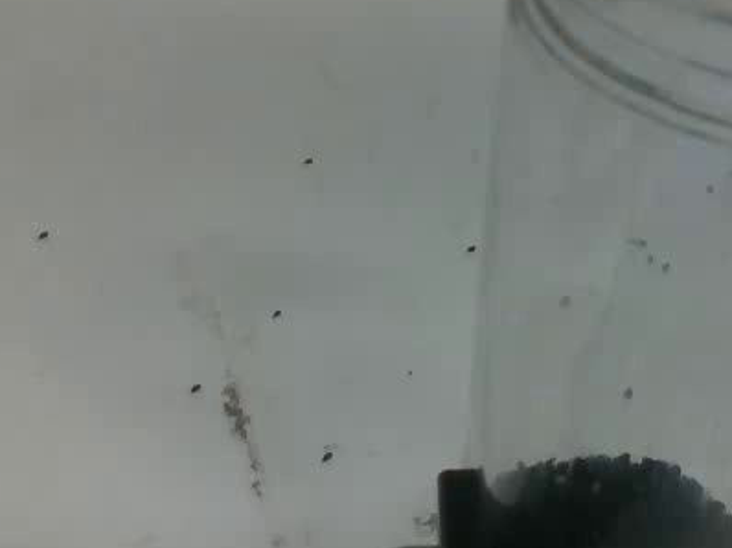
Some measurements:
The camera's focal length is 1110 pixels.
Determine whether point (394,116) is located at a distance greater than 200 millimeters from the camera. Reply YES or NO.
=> YES
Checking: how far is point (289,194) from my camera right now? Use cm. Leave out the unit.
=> 36.7
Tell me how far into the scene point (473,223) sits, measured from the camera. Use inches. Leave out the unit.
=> 14.2
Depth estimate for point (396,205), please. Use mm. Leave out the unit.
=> 366
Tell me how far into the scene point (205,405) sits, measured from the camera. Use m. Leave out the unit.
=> 0.295
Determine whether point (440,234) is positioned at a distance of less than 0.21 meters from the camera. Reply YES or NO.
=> NO
